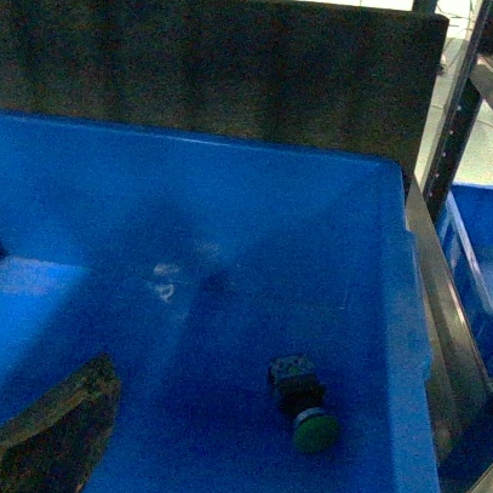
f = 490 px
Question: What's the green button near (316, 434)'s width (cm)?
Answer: About 3.3 centimeters

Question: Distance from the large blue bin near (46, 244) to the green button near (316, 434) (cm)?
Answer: About 34.4 centimeters

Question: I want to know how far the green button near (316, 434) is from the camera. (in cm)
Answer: About 35.8 centimeters

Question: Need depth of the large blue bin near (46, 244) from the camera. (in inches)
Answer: About 20.2 inches

